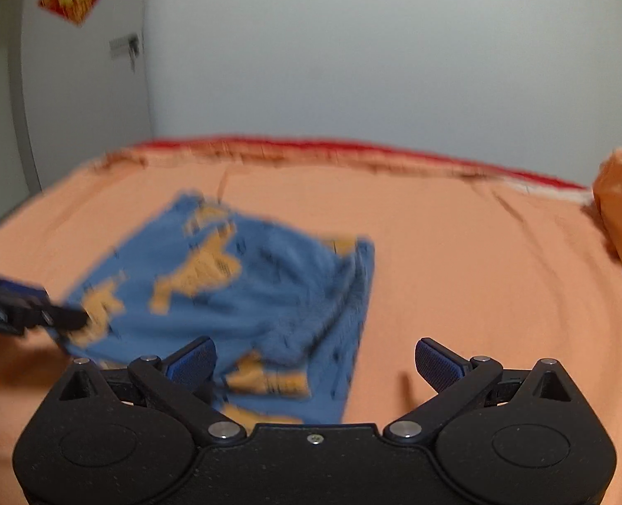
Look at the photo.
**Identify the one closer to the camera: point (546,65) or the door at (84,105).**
point (546,65)

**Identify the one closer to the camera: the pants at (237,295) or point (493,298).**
pants at (237,295)

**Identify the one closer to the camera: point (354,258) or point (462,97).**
point (354,258)

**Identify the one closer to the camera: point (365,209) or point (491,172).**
point (365,209)

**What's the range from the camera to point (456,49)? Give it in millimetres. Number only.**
1017

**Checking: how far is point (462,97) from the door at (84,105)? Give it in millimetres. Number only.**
1915

